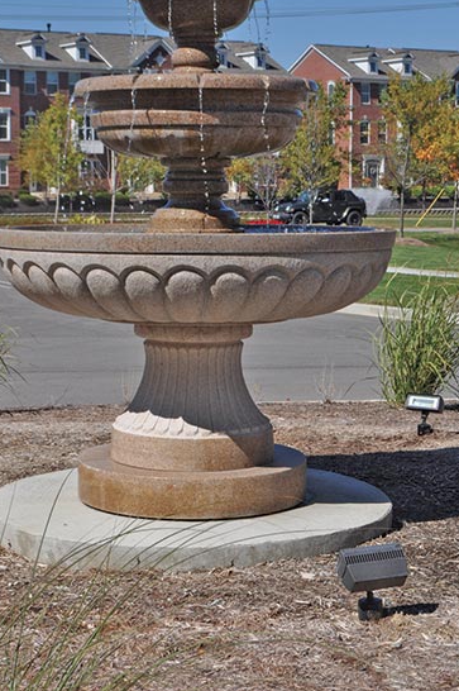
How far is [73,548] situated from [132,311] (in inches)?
43.3

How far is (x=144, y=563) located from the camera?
17.4 feet

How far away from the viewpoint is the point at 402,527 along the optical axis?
6.22 m

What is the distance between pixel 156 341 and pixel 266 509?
3.25ft

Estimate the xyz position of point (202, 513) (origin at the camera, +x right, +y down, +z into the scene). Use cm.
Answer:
(-13, 80, 591)

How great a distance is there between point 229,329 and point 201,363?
245 mm

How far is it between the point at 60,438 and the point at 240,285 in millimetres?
3217

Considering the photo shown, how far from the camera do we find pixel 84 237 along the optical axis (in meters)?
5.57

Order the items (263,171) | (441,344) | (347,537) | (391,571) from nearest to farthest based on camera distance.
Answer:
(391,571) → (347,537) → (441,344) → (263,171)

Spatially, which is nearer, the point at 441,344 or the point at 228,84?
the point at 228,84

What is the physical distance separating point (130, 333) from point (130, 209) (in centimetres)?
5047

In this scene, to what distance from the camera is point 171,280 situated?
5506mm

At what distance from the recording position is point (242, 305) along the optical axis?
5.63m

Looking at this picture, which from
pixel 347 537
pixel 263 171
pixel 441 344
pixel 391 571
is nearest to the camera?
pixel 391 571

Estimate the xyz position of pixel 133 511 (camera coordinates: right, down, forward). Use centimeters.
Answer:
(-46, 80, 595)

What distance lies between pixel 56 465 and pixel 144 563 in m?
2.35

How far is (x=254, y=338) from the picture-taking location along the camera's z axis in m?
16.3

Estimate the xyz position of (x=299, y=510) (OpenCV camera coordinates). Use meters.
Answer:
(0.34, 0.81, 6.15)

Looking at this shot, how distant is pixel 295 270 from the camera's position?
561 centimetres

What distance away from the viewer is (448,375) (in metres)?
9.50

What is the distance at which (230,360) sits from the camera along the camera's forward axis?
6.23 meters

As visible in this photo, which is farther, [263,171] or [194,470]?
[263,171]

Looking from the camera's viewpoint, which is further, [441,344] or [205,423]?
[441,344]
